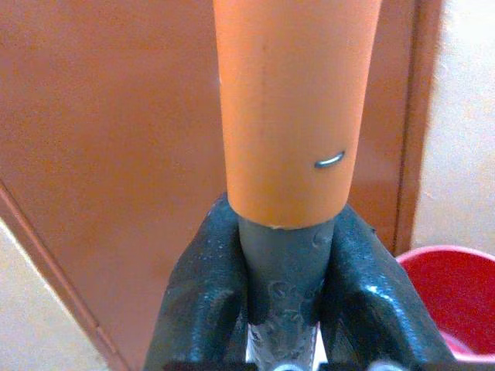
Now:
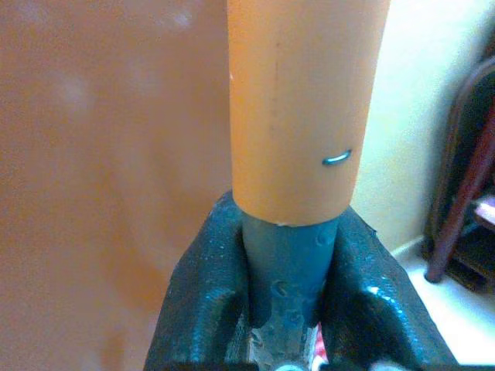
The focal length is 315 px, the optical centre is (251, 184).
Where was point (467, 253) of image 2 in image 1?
out of view
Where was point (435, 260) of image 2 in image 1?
out of view
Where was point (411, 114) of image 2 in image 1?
out of view
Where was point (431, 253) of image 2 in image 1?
out of view
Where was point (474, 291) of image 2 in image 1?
out of view
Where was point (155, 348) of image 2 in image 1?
on the gripper
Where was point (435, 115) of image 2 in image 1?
out of view
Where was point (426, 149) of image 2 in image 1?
out of view
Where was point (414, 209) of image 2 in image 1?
out of view
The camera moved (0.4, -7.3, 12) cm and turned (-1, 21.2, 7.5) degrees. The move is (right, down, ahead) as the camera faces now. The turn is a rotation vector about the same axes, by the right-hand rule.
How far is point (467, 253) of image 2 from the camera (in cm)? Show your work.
Match in image 1: out of view, so can't triangulate
Depth ~ 86.7 cm
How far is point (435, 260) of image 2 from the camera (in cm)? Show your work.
Match in image 1: out of view, so can't triangulate
Depth ~ 90.0 cm
